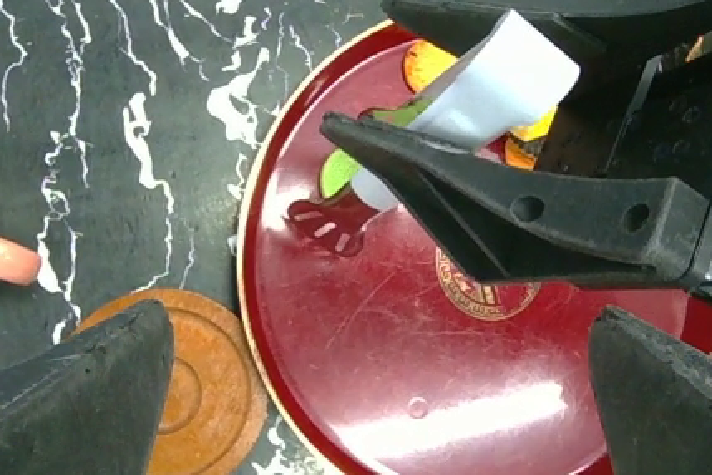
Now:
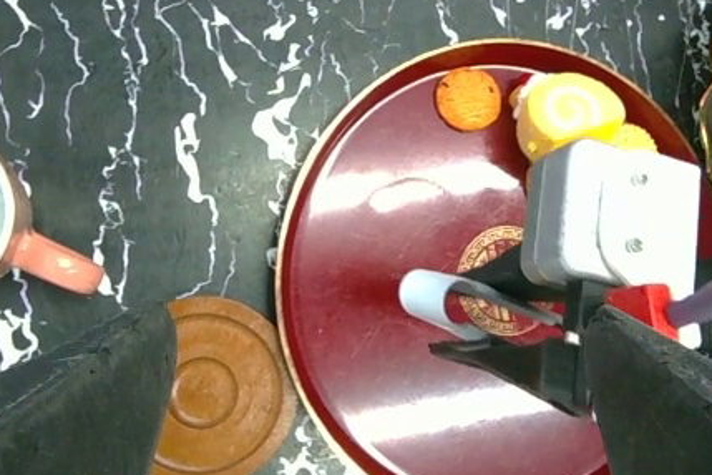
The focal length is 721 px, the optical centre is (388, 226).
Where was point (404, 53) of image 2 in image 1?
[367, 23]
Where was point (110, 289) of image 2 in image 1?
[57, 286]
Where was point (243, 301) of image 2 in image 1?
[204, 293]
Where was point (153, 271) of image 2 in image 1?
[104, 264]
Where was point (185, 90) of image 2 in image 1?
[132, 69]
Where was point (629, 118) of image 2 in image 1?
hidden
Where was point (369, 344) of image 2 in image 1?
[344, 335]
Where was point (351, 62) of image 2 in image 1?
[311, 34]
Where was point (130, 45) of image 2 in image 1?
[71, 22]
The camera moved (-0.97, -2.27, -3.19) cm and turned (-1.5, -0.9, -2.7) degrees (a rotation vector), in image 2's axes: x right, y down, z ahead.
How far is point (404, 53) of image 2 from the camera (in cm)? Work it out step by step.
In image 1: (367, 23)
Lens distortion: small
With the camera's turn undone = (367, 23) rotated by (1.5, 0.9, 2.7) degrees = (388, 2)
Parallax in y = 2 - 53 = -51 px
Pixels from centre = 2 - 226 = -224 px
Depth = (focal length · move down - pixels from centre · move ahead) / parallax = (721 · (-2.27) - (-224) · (-3.19)) / (-51) = (-1636.67 - 714.56) / (-51) = -2351.23 / (-51) = 46.1 cm
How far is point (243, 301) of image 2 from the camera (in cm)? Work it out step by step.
In image 1: (204, 293)
Lens distortion: small
With the camera's turn undone = (204, 293) rotated by (1.5, 0.9, 2.7) degrees = (214, 265)
Parallax in y = 265 - 301 = -36 px
Pixels from centre = 265 - 226 = 39 px
Depth = (focal length · move down - pixels from centre · move ahead) / parallax = (721 · (-2.27) - 39 · (-3.19)) / (-36) = (-1636.67 - (-124.41)) / (-36) = -1512.26 / (-36) = 42.0 cm
